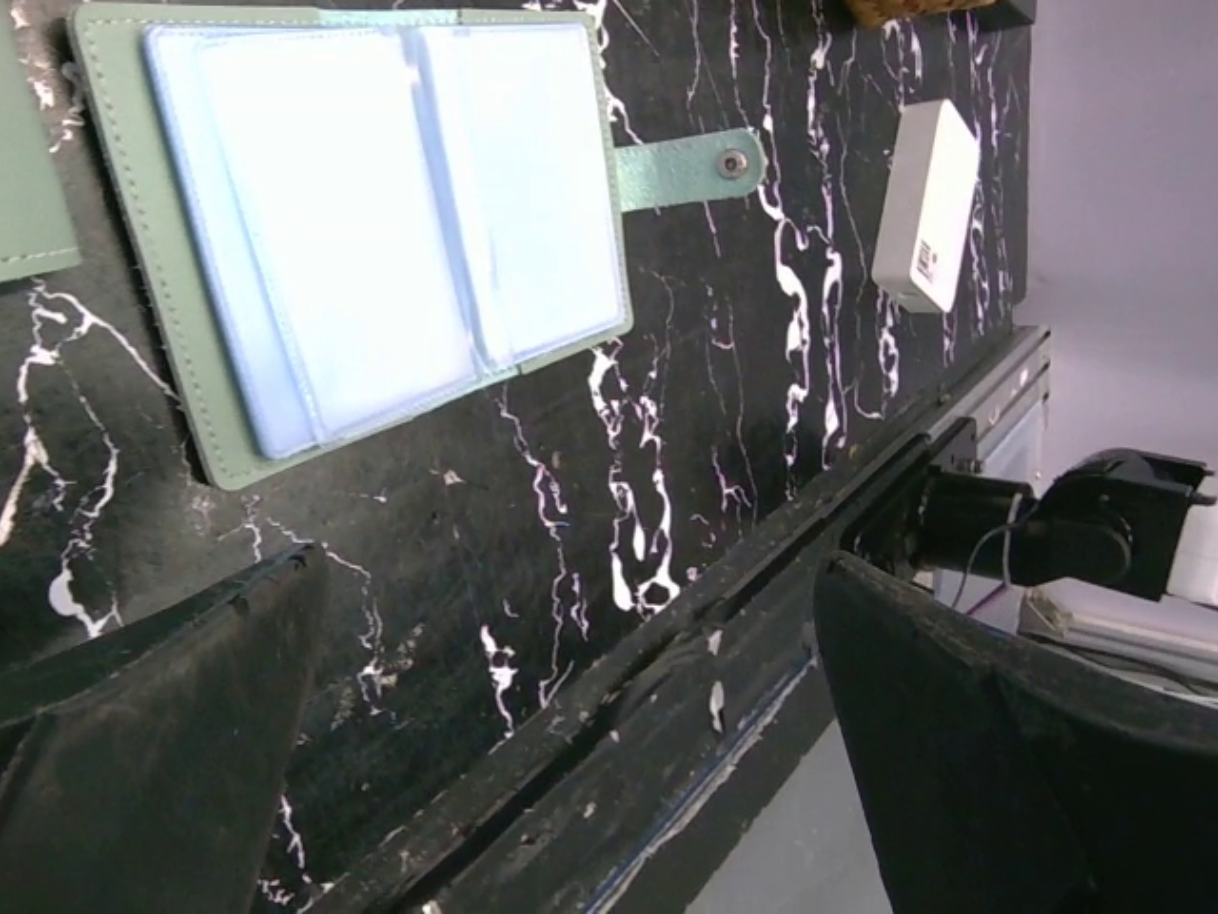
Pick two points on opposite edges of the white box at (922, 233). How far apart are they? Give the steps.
Actual size ~ 11.2 cm
Edge pixels: (908, 309), (947, 103)
Apparent size = sqrt((947 - 908)**2 + (309 - 103)**2) = 210 px
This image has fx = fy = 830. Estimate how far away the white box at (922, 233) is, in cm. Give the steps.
Distance from the camera = focal length * actual size / apparent size = 830 * 11.2 / 210 = 44.3 cm
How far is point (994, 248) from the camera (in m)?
0.60
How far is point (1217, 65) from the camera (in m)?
0.56
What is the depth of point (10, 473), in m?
0.17
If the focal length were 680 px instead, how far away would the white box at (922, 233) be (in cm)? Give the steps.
Distance from the camera = focal length * actual size / apparent size = 680 * 11.2 / 210 = 36.3 cm
